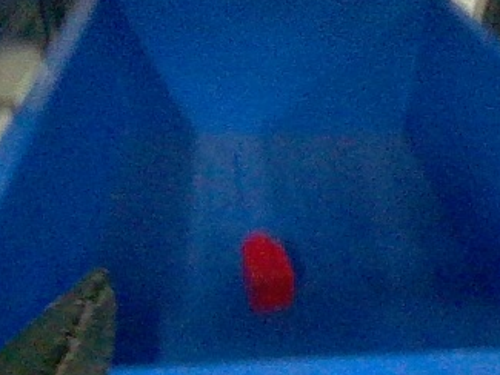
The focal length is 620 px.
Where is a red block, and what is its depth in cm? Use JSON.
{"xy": [266, 272], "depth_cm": 45.0}
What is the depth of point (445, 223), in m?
0.558
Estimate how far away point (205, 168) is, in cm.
62.1
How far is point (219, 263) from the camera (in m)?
0.509
